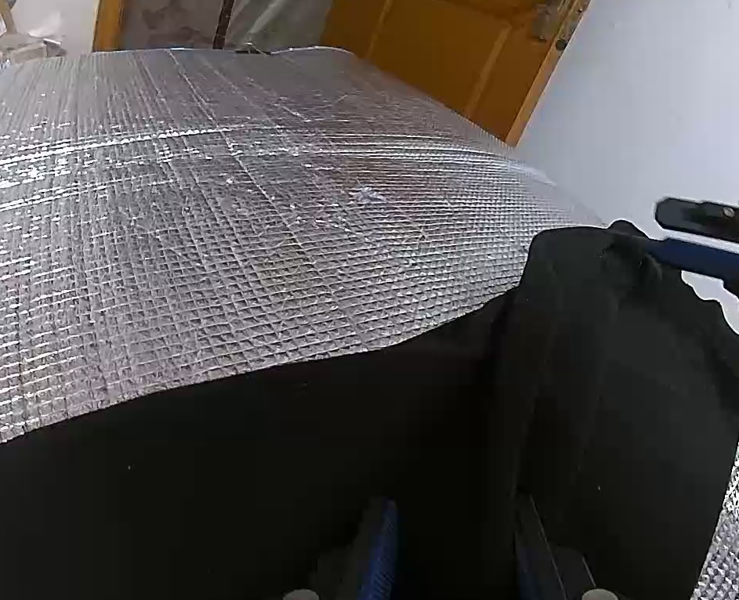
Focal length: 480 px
- pixel column 336, row 34 or pixel column 712, row 53 farther away: Pixel column 336, row 34.
- pixel column 287, row 370 depth value: 6.2 inches.
- pixel column 617, row 63/pixel column 306, row 348 closer to camera: Pixel column 306, row 348.
- camera-nearest of pixel column 262, row 251 and pixel column 323, row 332: Pixel column 323, row 332.
- estimated 3D distance, pixel column 323, row 332 to pixel column 336, row 34: 65.4 inches.
- pixel column 287, row 370 distance from pixel column 306, row 348: 0.6 inches.
